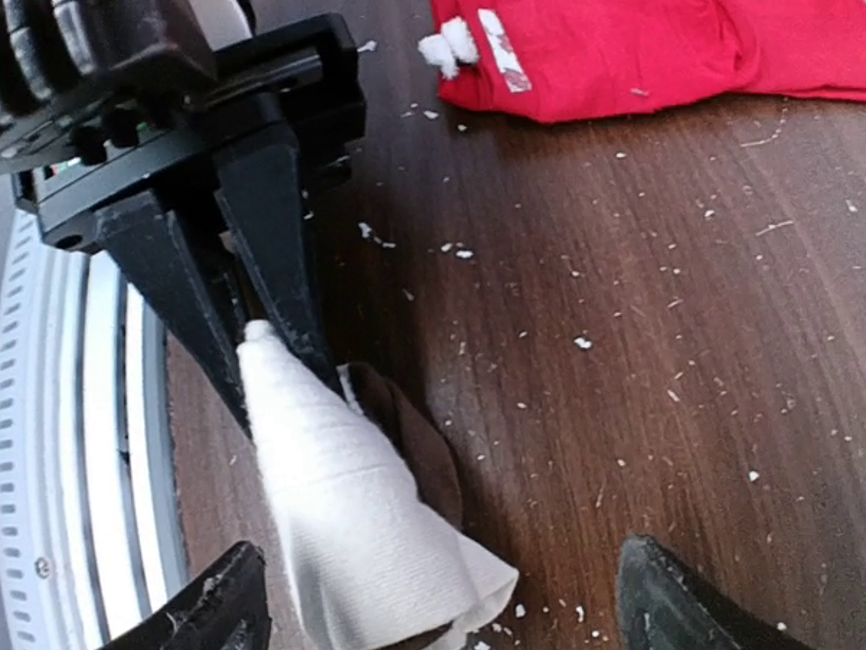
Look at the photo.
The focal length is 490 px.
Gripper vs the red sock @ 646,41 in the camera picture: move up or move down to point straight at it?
Up.
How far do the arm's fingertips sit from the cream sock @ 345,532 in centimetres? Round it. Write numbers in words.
Two centimetres.
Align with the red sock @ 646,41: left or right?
Right.
